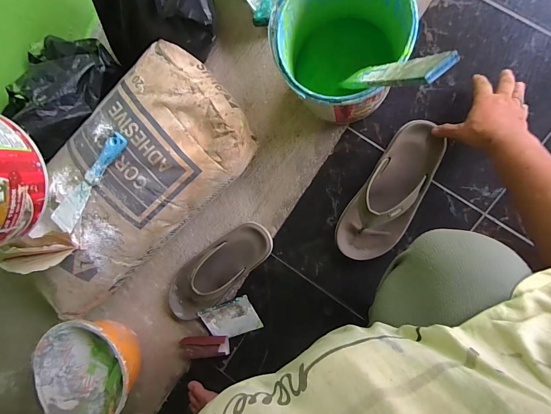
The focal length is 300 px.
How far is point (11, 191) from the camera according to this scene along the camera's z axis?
327 mm

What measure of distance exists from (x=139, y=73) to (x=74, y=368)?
0.712 m

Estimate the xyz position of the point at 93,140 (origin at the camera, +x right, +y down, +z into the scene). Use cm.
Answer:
(-31.9, -11.6, 52.6)

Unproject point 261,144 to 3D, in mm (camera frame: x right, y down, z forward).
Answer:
(-29, -132, 632)

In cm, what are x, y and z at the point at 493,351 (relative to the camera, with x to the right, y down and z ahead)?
(18.0, 12.0, 24.9)

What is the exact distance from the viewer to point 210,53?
0.640m

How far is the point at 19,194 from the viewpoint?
1.109 feet

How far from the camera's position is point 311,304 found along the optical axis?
0.641 m

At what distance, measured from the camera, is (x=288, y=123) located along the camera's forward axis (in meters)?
0.618

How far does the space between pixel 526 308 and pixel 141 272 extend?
71.3 cm

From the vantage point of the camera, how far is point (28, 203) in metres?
0.354

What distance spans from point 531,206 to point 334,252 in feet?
1.088

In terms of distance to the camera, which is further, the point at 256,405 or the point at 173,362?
the point at 173,362

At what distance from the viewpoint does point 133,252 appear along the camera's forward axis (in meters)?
0.584

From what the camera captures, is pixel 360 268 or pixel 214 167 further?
pixel 360 268

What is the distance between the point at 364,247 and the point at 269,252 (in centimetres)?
19.0

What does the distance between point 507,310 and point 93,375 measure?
88.8 centimetres

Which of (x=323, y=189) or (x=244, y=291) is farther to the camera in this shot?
(x=244, y=291)

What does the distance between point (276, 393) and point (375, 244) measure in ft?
1.208

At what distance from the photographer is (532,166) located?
368 millimetres

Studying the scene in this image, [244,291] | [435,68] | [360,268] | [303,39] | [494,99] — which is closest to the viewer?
[435,68]

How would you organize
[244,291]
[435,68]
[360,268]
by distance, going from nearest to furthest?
1. [435,68]
2. [360,268]
3. [244,291]

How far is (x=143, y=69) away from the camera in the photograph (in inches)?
20.16
